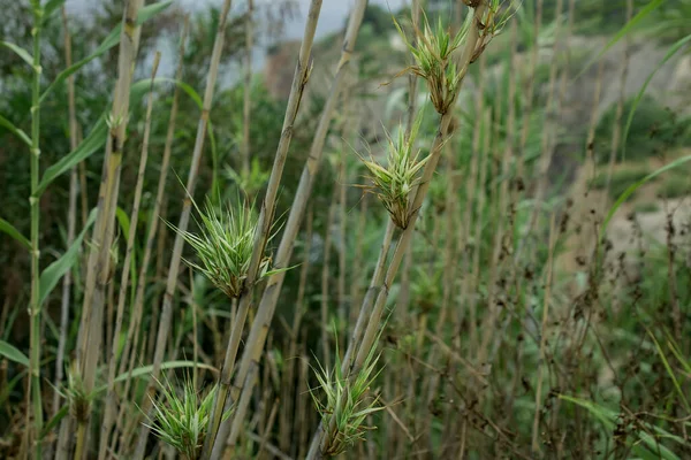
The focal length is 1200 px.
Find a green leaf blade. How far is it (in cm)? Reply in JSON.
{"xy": [62, 263], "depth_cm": 229.8}
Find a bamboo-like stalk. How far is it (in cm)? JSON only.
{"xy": [152, 237], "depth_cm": 236.2}
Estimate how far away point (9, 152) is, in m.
3.96
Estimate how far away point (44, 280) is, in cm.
230.7
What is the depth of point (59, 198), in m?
4.00
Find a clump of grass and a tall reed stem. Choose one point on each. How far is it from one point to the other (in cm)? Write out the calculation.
Clump of grass: pixel (397, 174), depth ≈ 169.6 cm
Tall reed stem: pixel (70, 214), depth ≈ 269.9 cm
Gap in the image plane ≈ 69.5 cm
Depth gap = 269.9 - 169.6 = 100.3 cm
Distance = sqrt(gap in the image plane^2 + depth gap^2) = sqrt(69.5^2 + 100.3^2) = 122.0 cm
